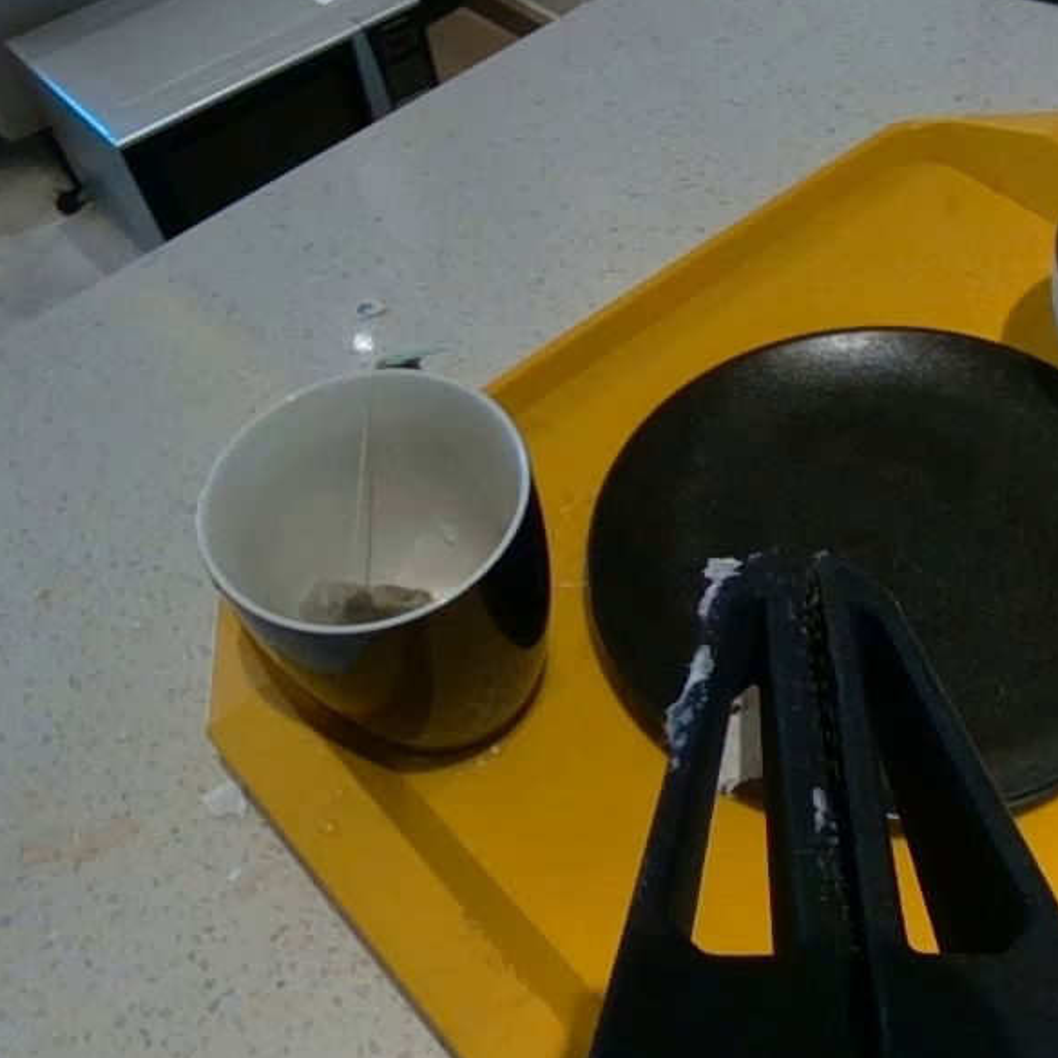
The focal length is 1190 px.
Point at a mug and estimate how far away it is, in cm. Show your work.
Location: (372, 524)
Edges: (335, 380), (422, 752)
Size in pixels = sqrt((422 - 335)**2 + (752 - 380)**2) = 382 px
Actual size ~ 11.0 cm
Distance = focal length * actual size / size in pixels = 1190 * 11.0 / 382 = 34.3 cm
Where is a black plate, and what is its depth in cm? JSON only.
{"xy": [895, 446], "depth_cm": 43.2}
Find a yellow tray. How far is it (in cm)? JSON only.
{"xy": [468, 854], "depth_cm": 36.1}
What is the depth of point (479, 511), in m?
0.355
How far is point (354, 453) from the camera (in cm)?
34.9
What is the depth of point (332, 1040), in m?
0.338
